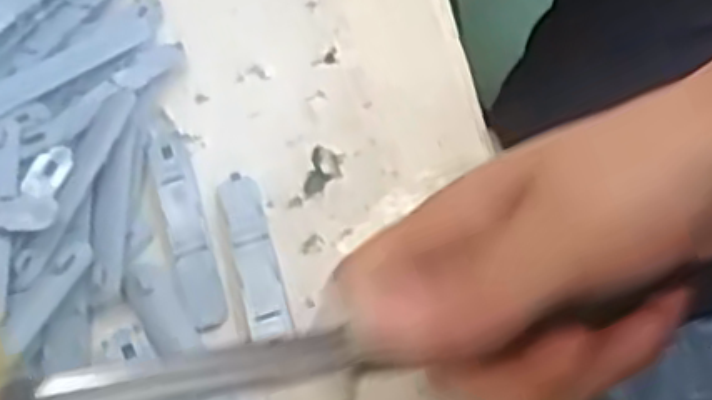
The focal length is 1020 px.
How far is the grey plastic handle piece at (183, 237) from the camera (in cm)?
41.1
